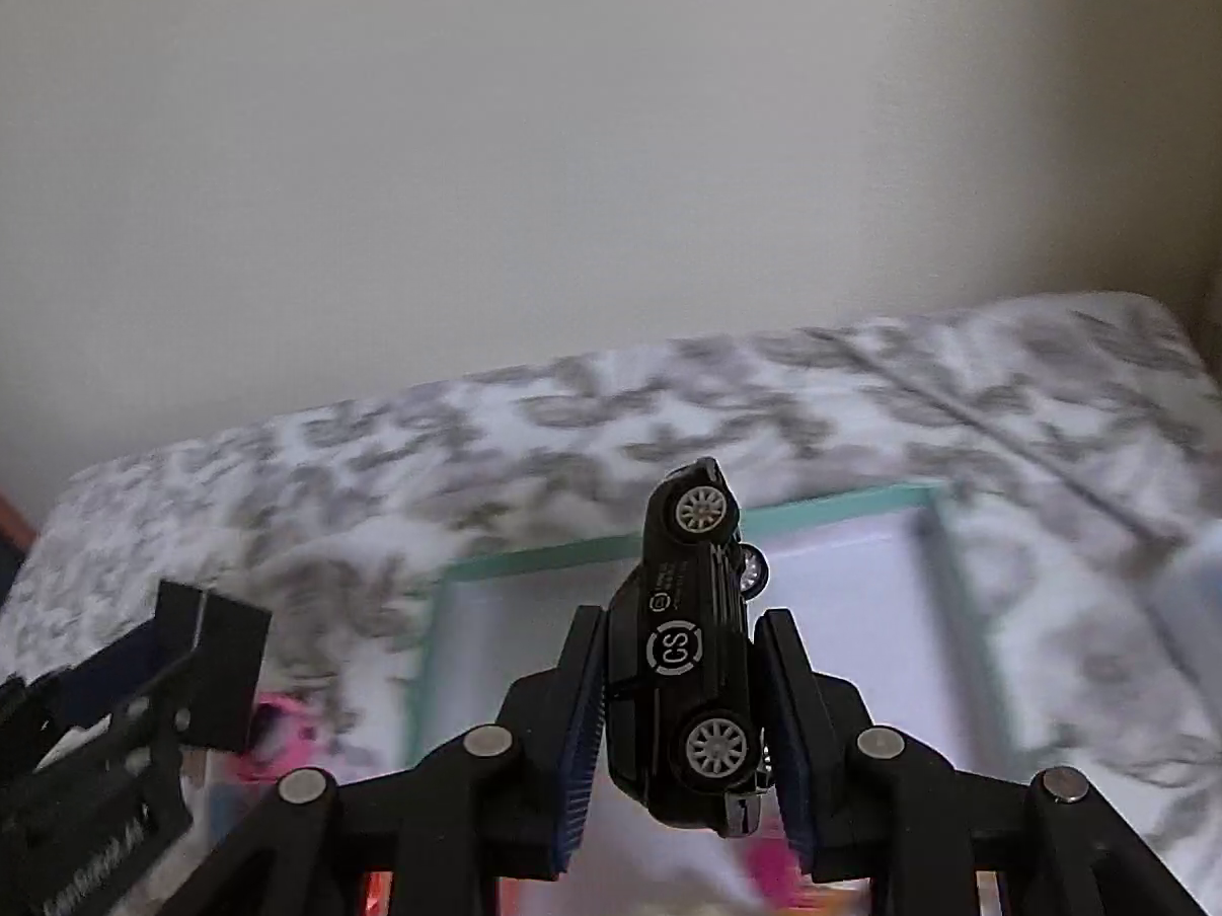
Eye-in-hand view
Q1. What's the black toy car's width, in meters?
A1. 0.023 metres or so.

Q2. Depth of the black toy car from the viewer, in meters?
A2. Maybe 0.088 metres.

